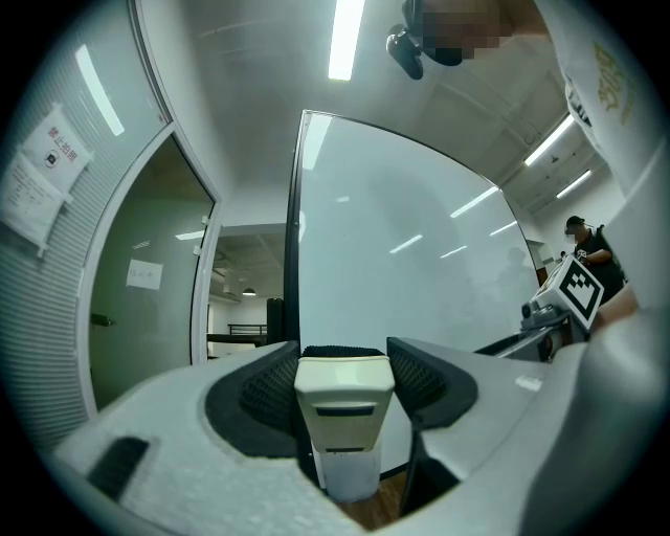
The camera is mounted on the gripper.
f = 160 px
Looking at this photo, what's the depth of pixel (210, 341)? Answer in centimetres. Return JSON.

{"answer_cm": 123.4}

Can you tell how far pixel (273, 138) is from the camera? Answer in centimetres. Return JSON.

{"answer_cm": 178.5}

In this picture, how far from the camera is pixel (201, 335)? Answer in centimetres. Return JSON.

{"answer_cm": 111.7}

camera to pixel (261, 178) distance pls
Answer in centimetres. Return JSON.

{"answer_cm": 180.9}

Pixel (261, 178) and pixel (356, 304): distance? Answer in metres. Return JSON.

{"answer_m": 2.250}

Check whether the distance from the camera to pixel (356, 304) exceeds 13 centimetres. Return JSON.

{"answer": true}

